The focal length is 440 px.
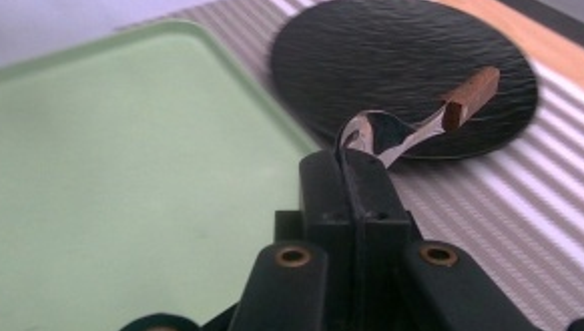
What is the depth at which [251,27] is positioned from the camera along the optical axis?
405 mm

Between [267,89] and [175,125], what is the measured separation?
0.079 metres

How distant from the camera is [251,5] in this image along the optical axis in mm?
429

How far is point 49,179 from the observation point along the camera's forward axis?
0.279 m

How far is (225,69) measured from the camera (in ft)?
1.162

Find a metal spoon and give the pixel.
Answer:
[394,127]

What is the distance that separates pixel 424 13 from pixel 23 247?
1.178 ft

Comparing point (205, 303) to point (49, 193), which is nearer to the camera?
point (205, 303)

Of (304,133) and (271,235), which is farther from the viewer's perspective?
(304,133)

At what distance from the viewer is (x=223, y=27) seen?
403mm

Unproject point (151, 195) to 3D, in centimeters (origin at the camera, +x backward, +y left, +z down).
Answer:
(-27.2, 8.7, 1.9)

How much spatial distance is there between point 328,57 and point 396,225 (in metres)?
0.292

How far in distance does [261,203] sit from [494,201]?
0.484ft

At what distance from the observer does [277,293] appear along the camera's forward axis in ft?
0.210

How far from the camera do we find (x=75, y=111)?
320 millimetres

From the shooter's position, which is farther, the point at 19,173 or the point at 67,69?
the point at 67,69

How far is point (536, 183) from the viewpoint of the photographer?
28.6 cm

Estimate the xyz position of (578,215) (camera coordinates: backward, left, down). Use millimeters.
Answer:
(-270, -180, 32)
